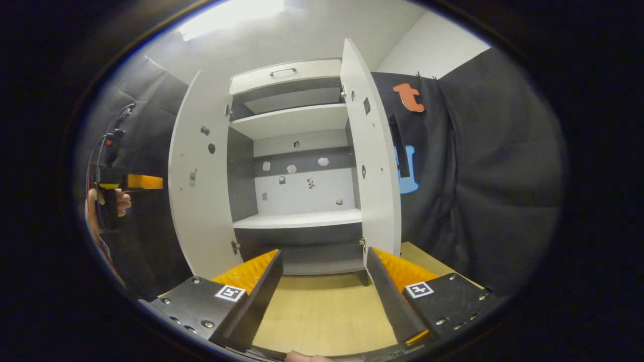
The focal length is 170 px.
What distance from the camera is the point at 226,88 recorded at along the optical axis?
18.24 inches

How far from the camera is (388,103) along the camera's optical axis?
0.83 m

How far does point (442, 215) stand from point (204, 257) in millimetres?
1248

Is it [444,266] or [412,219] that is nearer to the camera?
[444,266]

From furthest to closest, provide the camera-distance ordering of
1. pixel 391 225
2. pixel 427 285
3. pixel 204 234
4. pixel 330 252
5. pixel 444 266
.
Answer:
pixel 330 252, pixel 444 266, pixel 204 234, pixel 391 225, pixel 427 285

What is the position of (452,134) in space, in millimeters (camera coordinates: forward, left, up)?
(761, -844, 372)

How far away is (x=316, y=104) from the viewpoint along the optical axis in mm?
746

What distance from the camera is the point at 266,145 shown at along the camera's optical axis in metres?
0.80

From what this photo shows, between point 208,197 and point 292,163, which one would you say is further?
point 292,163

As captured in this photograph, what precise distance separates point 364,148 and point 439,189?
769 millimetres

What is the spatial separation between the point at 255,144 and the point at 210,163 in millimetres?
408

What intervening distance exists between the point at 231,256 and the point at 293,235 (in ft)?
1.41

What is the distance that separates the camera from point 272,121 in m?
0.60

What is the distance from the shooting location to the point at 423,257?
65.6 cm

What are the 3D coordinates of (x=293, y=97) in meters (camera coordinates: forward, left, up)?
(0.655, 0.141, 0.470)

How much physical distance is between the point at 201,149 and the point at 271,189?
469 millimetres

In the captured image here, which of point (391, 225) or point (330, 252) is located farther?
point (330, 252)

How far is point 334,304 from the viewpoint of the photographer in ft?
1.39

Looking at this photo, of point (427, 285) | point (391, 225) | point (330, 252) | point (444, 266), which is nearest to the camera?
point (427, 285)

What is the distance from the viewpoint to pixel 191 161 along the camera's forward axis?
33.3 cm

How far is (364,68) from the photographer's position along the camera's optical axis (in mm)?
256

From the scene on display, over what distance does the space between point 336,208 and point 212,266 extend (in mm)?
621

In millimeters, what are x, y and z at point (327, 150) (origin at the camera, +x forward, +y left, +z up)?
(786, -22, 197)
